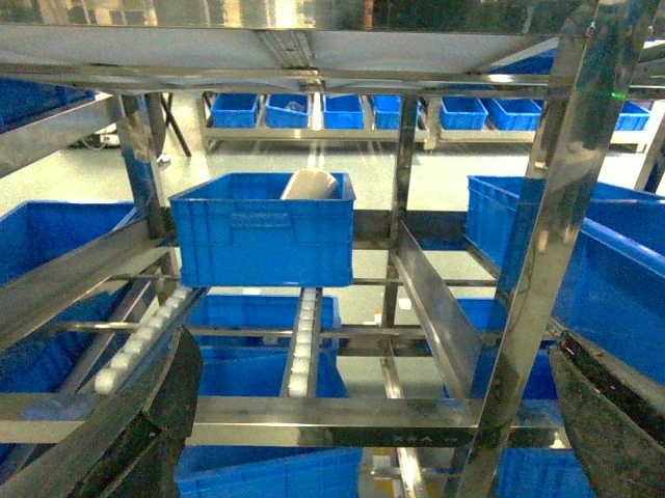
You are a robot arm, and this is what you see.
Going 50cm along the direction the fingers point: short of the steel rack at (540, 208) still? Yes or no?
No.
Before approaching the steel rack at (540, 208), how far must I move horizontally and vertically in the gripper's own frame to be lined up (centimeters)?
right 14.6 and down 6.0
